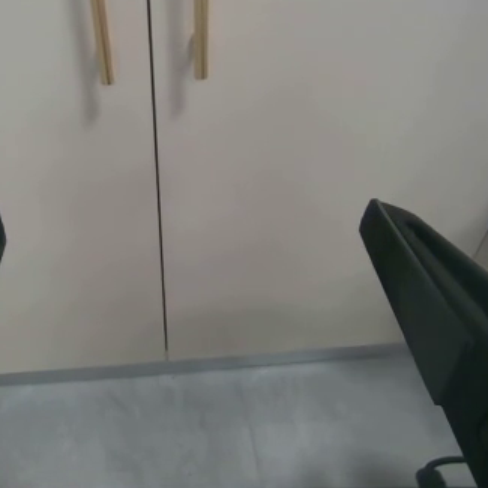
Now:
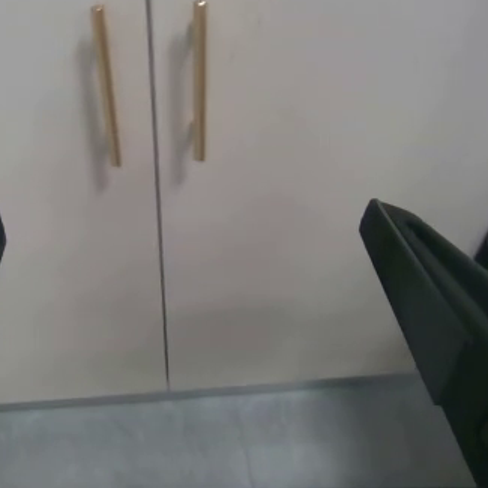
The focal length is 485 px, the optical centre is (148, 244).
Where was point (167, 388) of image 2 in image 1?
[165, 358]
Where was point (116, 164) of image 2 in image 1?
[108, 88]
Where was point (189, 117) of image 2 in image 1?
[189, 37]
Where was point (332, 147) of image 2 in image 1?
[346, 76]
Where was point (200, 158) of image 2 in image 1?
[201, 83]
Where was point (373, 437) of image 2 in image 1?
[385, 413]
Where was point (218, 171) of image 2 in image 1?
[221, 103]
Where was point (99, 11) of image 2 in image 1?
out of view
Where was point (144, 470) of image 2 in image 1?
[142, 447]
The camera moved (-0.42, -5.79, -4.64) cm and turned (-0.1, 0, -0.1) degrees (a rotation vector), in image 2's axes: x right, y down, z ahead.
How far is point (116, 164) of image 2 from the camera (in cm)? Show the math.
In image 1: (108, 88)
Lens distortion: small
Corrected for the turn = (108, 88) rotated by (0.1, 0, 0.1) degrees = (108, 87)
Shift in y = 87 - 164 = -77 px
Pixels from centre = 87 - 244 = -157 px
Depth = (focal length × move down - pixels from centre × move ahead) / shift = (485 × (-5.79) - (-157) × (-4.64)) / (-77) = (-2808.15 - 728.48) / (-77) = -3536.63 / (-77) = 45.9 cm
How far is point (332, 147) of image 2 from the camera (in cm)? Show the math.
In image 1: (346, 76)
Lens distortion: small
Corrected for the turn = (346, 76) rotated by (0.1, 0, 0.1) degrees = (346, 75)
Shift in y = 75 - 147 = -72 px
Pixels from centre = 75 - 244 = -169 px
Depth = (focal length × move down - pixels from centre × move ahead) / shift = (485 × (-5.79) - (-169) × (-4.64)) / (-72) = (-2808.15 - 784.16) / (-72) = -3592.31 / (-72) = 49.9 cm
